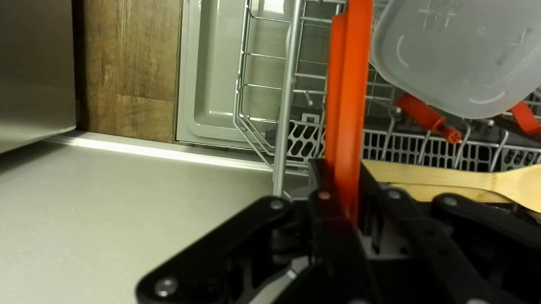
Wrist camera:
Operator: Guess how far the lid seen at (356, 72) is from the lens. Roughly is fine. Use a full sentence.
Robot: The lid seen at (356, 72) lies at roughly 134 millimeters from the camera.
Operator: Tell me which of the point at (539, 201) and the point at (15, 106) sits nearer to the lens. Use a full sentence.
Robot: Looking at the point at (539, 201) and the point at (15, 106), the camera sits closer to the point at (539, 201).
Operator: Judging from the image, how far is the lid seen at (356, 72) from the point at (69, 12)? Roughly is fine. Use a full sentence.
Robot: Measured point to point, the lid seen at (356, 72) and the point at (69, 12) are 836 millimeters apart.
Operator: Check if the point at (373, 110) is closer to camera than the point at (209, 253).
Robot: no
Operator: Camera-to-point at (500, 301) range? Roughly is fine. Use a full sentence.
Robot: In camera coordinates, the point at (500, 301) has a depth of 69 millimeters.
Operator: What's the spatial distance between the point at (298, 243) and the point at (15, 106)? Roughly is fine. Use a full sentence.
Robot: The point at (298, 243) and the point at (15, 106) are 717 millimeters apart.
